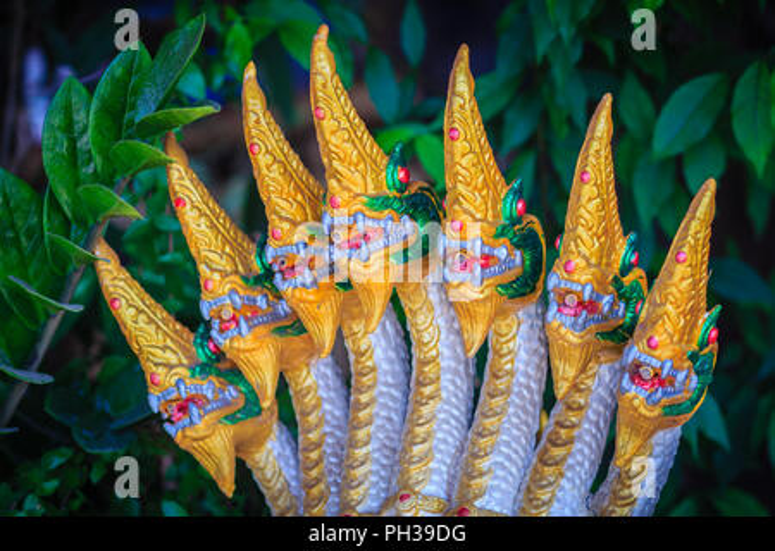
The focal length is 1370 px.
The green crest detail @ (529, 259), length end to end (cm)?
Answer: 7.8 centimeters
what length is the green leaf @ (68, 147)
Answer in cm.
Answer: 10.9 centimeters
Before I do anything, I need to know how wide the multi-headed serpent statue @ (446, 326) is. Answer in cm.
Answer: 44.8 centimeters
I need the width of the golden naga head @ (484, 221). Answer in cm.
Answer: 6.3 centimeters
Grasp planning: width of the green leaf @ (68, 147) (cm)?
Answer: 3.7 centimeters
